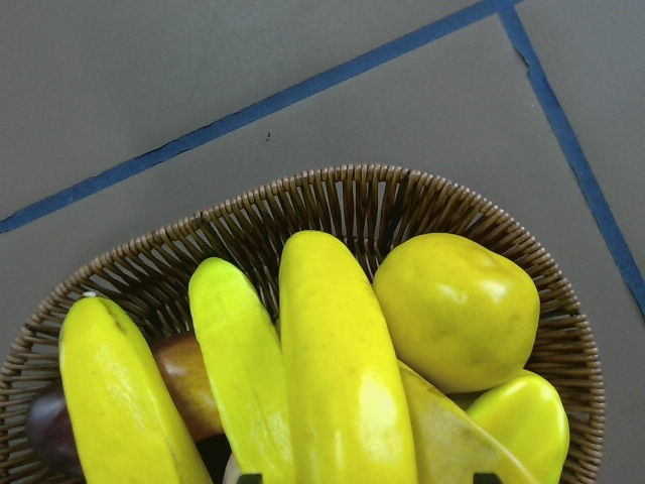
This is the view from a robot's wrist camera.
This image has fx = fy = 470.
distance from camera to the round yellow fruit: 192 mm.
